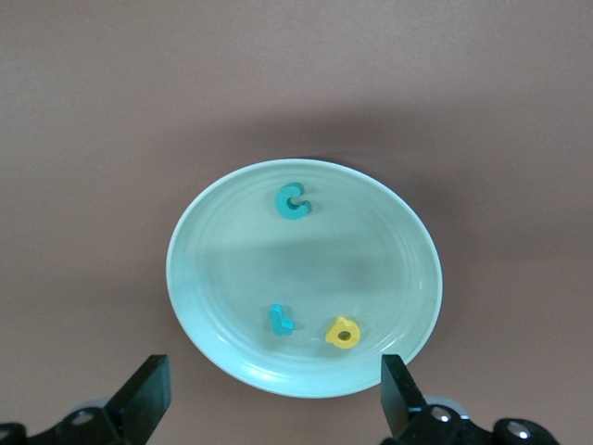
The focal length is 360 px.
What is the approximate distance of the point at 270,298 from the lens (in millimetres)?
286

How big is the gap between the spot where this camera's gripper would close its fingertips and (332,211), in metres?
0.118

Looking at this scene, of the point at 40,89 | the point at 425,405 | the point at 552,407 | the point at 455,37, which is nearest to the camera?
the point at 425,405

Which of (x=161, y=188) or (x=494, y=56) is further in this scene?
(x=161, y=188)

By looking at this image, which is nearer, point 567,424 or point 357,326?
point 357,326

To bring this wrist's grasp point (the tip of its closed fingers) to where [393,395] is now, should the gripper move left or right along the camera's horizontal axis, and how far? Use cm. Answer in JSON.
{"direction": "right", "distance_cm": 4.4}

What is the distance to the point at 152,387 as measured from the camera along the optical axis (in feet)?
0.433

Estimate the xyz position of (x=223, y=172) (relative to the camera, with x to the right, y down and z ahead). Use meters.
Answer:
(-0.054, -0.038, 0.256)

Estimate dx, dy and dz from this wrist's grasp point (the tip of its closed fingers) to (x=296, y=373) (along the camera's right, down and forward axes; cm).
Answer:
(0.8, 5.9, 13.3)

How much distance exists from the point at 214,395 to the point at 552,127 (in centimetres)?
34.5

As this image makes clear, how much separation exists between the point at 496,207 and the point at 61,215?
0.325 m

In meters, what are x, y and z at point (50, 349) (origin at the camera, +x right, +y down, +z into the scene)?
(-0.236, 0.116, 0.338)

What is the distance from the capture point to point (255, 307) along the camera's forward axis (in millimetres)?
289

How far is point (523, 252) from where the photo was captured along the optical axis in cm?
25.3

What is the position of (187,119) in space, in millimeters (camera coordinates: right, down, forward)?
(-76, -73, 243)

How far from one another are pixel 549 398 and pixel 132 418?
13.00 inches

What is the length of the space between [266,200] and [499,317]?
0.655 feet

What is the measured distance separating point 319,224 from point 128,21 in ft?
0.589

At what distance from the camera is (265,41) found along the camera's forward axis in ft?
0.723

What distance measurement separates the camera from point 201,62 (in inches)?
9.00

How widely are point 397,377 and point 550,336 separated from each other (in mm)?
221

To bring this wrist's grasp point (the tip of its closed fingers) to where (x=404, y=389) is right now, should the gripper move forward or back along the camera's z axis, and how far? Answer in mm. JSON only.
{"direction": "back", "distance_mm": 45}

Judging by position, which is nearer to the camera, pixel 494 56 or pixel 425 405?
pixel 425 405

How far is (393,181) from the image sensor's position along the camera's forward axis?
0.802 feet

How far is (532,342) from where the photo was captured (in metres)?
0.280

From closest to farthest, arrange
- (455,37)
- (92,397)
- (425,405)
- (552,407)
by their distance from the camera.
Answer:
(425,405), (455,37), (552,407), (92,397)

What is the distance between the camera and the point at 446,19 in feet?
0.676
